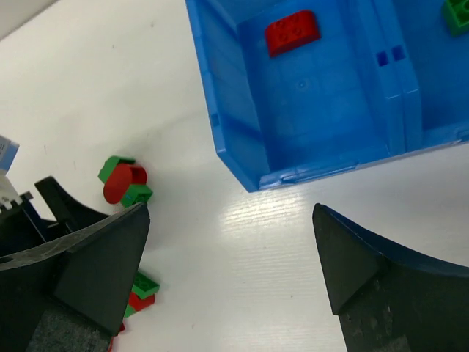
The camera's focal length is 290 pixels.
As the crow flies, the tiny red lego at pixel <297, 29> to the green brick at pixel <143, 287> is 0.381 metres.
The tiny red lego at pixel <297, 29> is roughly 0.037 metres across.
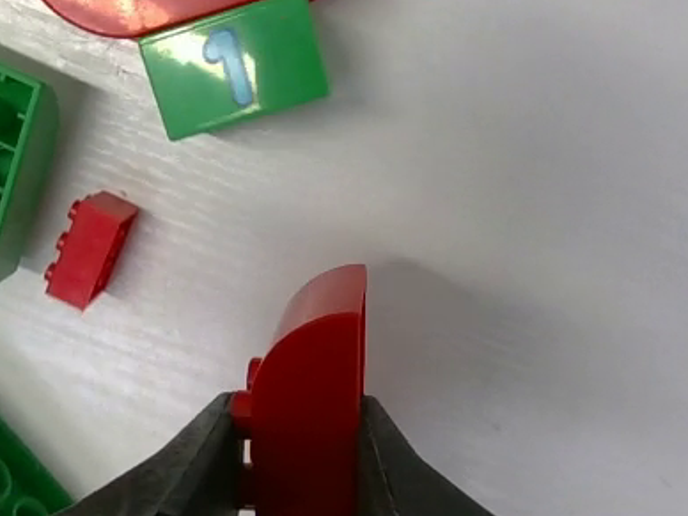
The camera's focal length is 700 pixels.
The small green lego at pixel <243, 62> is roughly 0.019 metres across.
